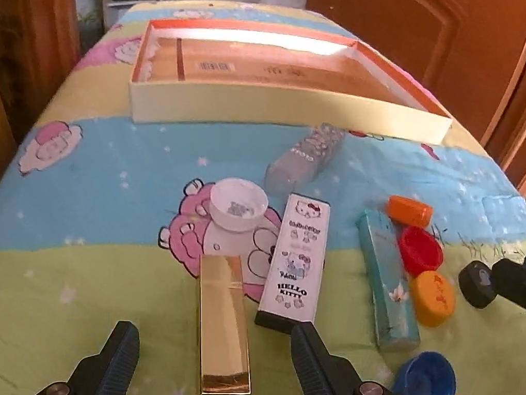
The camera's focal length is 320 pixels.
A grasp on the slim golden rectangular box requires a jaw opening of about 2 centimetres.
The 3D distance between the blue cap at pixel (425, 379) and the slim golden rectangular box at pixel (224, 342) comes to 9 centimetres.
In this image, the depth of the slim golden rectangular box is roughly 11 centimetres.
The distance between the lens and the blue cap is 11 centimetres.
